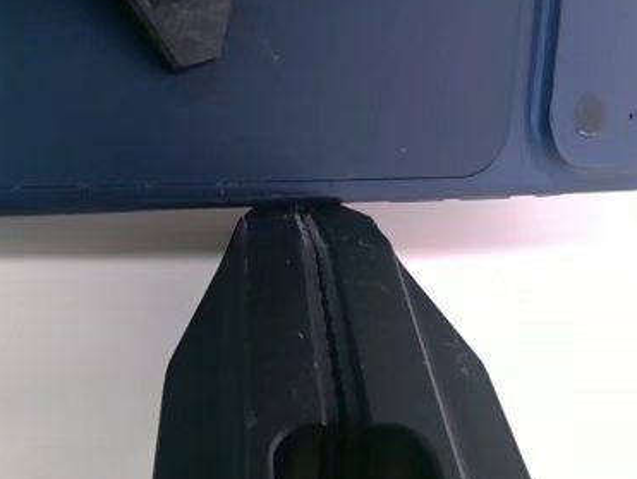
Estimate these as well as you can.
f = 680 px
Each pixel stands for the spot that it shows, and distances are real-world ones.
- What is the Euclidean distance between the spot at [315, 340] and the spot at [435, 409]? Tell me briefly.
- roughly 1.2 cm
- distance camera the spot at [357, 315]
Answer in a sentence.
- The spot at [357, 315] sits about 6.8 cm away.
- What is the distance between the spot at [555, 122] and the spot at [234, 59], measured point to point? Tell me briefly.
- Somewhere around 5.5 cm.
